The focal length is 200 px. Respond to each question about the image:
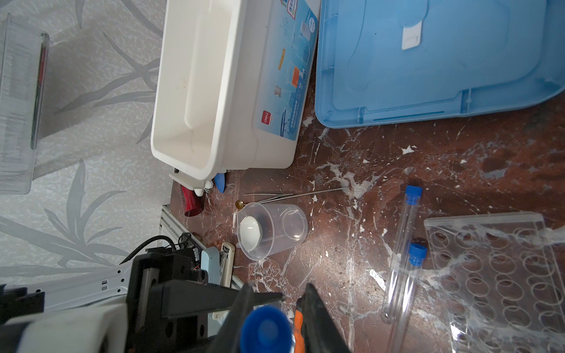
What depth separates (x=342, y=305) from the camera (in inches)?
11.32

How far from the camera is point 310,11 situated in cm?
30.0

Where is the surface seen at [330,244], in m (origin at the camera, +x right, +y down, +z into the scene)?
(0.085, 0.095, 0.306)

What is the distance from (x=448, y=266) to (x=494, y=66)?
19.3cm

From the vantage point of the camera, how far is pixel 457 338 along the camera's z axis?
0.674 feet

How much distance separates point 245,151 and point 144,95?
0.623 meters

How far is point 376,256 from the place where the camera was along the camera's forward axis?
0.261 metres

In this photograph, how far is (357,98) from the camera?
28.1 centimetres

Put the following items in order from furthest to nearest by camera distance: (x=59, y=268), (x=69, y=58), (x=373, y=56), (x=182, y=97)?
(x=59, y=268) → (x=69, y=58) → (x=182, y=97) → (x=373, y=56)

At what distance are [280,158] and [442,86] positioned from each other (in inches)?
8.49

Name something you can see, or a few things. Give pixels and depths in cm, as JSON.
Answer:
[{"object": "blue cap", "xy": [264, 331], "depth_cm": 6.2}]

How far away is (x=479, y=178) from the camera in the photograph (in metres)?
0.200

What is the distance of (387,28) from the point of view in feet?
0.847

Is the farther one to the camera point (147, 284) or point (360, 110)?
point (360, 110)

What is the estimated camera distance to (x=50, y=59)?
20.44 inches

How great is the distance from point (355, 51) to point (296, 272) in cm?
34.0

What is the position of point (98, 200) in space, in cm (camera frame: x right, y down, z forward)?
(-57.7, 6.8, 65.0)

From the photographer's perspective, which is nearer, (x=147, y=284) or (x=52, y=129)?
(x=147, y=284)
